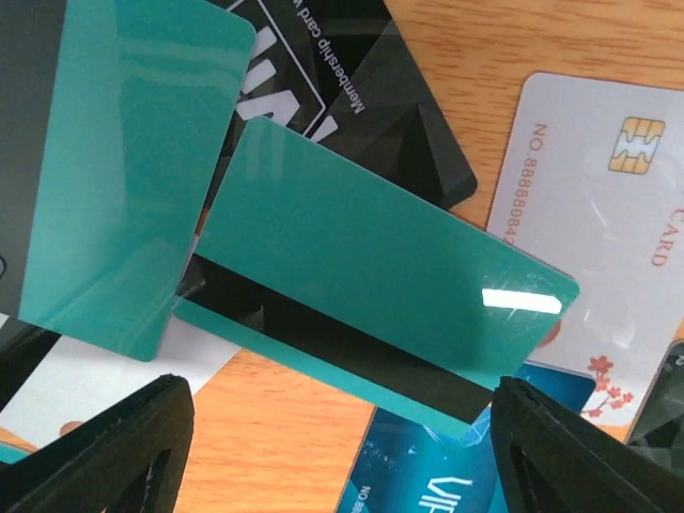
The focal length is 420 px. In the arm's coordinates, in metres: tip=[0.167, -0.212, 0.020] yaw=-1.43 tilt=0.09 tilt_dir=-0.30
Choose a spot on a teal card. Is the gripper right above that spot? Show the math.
Teal card: pixel (361, 266)
Where the gripper would land: (339, 365)
Error right in the image ≈ 0.005 m
Error up in the image ≈ 0.028 m
Image right, in the arm's axes = (cos(yaw), sin(yaw)) = (cos(-1.43), sin(-1.43)) = (0.140, -0.990)
Image up, in the arm's axes = (-sin(yaw), cos(yaw)) = (0.990, 0.140)
Move = error right × image right + error up × image up = 0.005 × (0.140, -0.990) + 0.028 × (0.990, 0.140) = (0.028, -0.001) m
Target = tip + move = (0.167, -0.212) + (0.028, -0.001) = (0.195, -0.213) m
Length of the move = √(0.028² + (-0.001)²) = 0.028 m
Lined up (within 0.02 m)? 0.028 ≥ 0.02, so no
